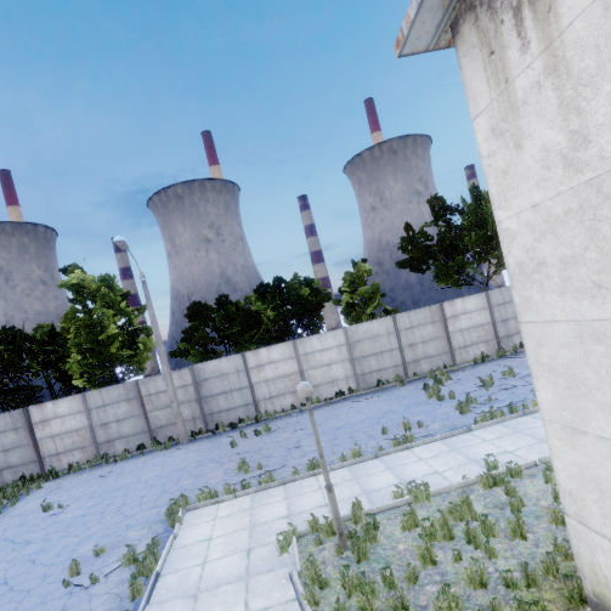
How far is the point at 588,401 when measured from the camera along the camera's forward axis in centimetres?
441

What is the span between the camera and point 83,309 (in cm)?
2235

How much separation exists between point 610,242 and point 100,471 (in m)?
20.7

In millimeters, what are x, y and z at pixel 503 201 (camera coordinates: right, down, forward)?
(2506, -1297, 5121)

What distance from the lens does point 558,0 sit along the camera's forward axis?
3.86m

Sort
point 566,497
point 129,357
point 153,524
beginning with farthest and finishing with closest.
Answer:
point 129,357 → point 153,524 → point 566,497

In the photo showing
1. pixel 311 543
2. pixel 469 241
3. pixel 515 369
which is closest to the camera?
pixel 311 543

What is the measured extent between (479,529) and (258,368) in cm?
1546

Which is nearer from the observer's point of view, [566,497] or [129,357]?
[566,497]

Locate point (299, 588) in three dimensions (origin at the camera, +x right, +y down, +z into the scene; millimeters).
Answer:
(-114, 4976, 6462)

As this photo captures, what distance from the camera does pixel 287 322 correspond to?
94.8 feet

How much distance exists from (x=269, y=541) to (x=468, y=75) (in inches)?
368

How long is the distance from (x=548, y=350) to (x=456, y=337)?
1874 cm

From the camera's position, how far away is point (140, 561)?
810cm

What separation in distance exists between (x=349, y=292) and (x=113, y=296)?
15.2 m

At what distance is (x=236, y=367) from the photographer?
21.1 meters

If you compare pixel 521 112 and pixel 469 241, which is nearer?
pixel 521 112

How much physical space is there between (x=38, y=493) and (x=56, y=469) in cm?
333

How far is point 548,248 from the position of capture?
4.55m

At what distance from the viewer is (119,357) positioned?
21.5 meters

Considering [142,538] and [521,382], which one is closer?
[142,538]

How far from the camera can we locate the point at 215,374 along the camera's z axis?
20.9m

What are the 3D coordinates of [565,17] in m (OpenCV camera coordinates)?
(2.37, -2.61, 3.82)
